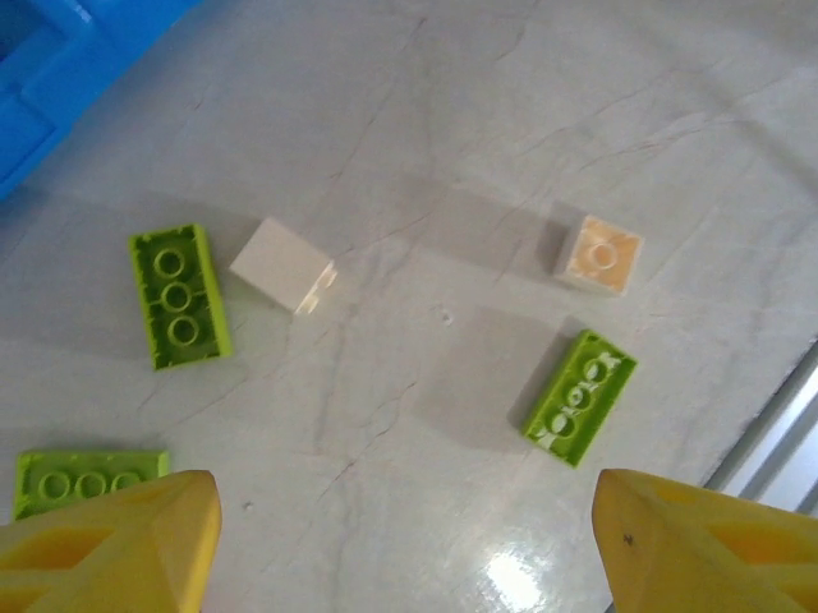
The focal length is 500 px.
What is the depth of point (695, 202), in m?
0.276
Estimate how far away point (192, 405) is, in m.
0.246
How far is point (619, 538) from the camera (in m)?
0.083
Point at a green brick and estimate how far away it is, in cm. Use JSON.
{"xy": [55, 479], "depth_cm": 22.9}
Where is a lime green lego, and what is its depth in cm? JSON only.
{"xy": [586, 386], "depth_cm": 25.4}
